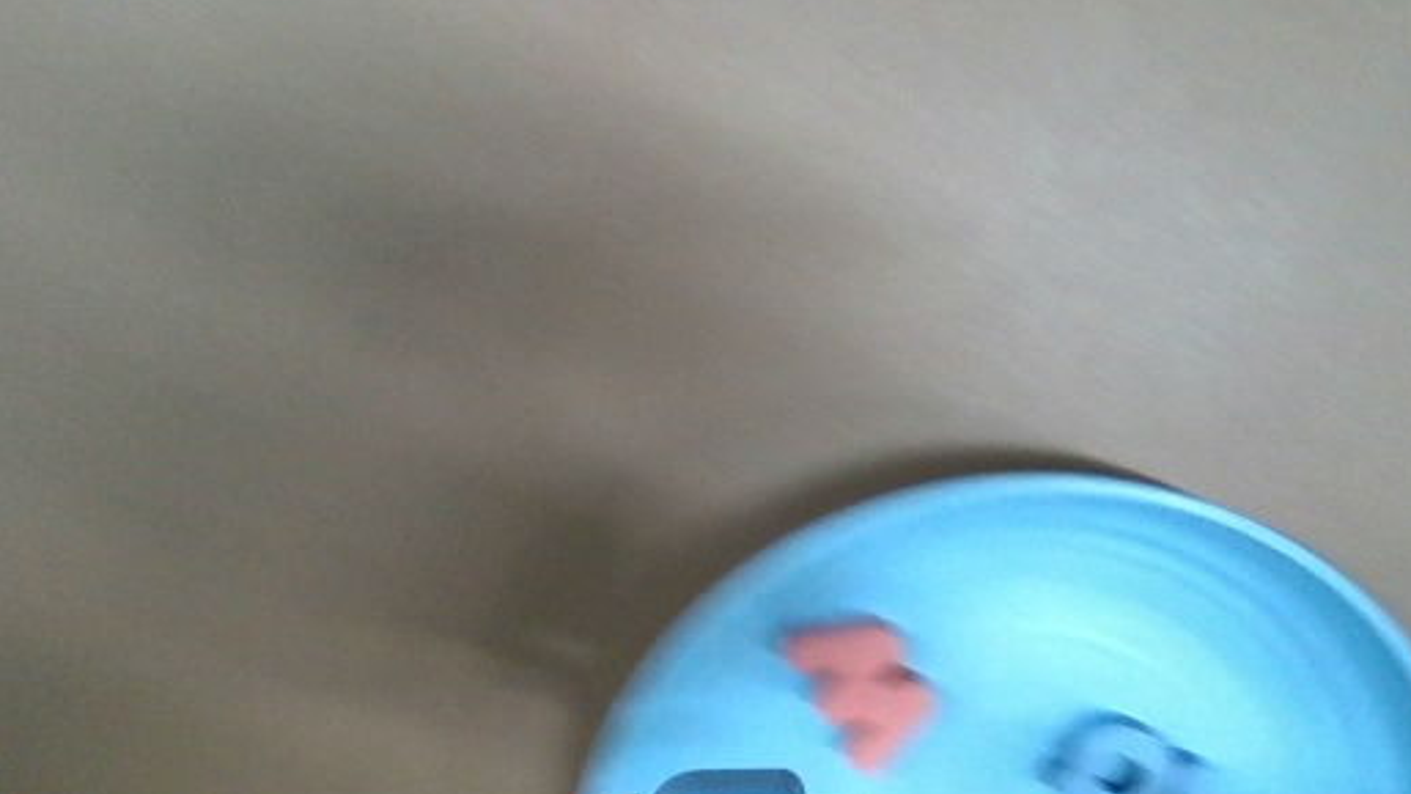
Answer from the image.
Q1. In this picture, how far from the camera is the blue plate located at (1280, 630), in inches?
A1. 9.1 inches.

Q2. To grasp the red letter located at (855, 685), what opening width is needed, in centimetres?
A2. 2.3 centimetres.

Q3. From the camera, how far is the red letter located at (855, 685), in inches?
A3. 9.2 inches.

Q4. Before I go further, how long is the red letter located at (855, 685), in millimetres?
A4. 34 millimetres.

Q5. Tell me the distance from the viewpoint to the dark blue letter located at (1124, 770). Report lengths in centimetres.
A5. 24.3 centimetres.

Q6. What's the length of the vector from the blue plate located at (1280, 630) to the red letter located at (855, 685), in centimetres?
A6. 9.3 centimetres.

